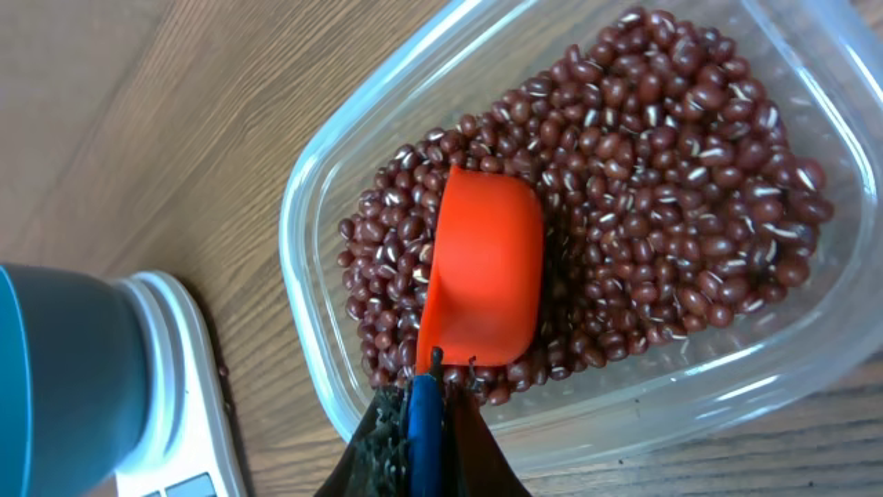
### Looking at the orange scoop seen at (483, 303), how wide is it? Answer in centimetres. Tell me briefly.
About 3.0 centimeters, judging by the image.

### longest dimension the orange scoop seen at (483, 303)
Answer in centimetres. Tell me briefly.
That's around 5.2 centimeters.

